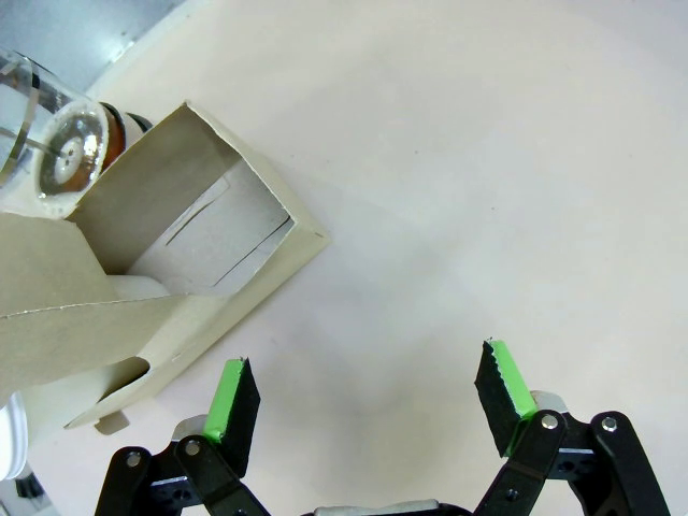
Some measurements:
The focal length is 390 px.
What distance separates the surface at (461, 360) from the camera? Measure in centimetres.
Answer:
23
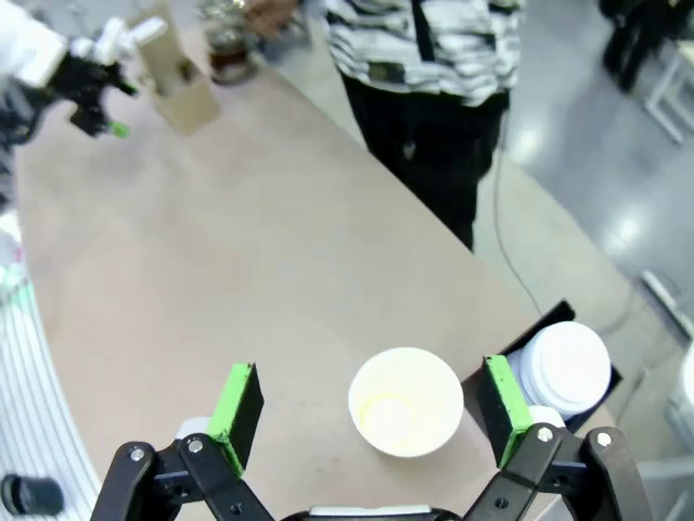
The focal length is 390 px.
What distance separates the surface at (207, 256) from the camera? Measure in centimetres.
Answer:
54
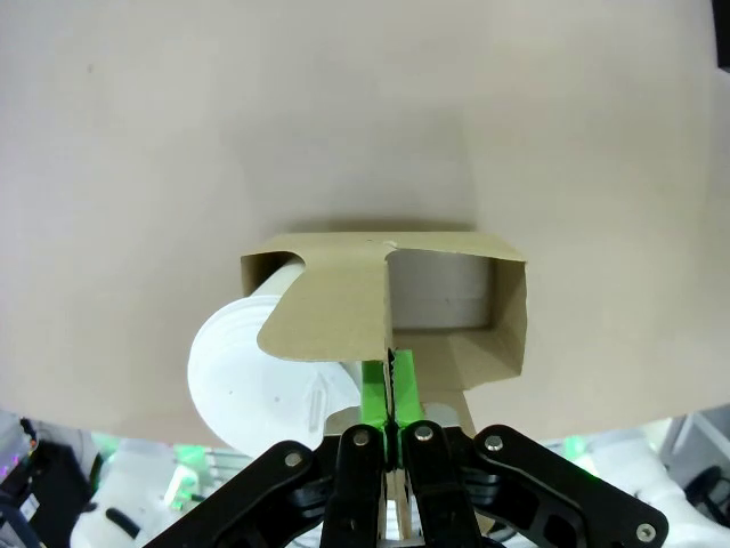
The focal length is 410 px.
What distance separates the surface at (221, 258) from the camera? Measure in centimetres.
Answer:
38
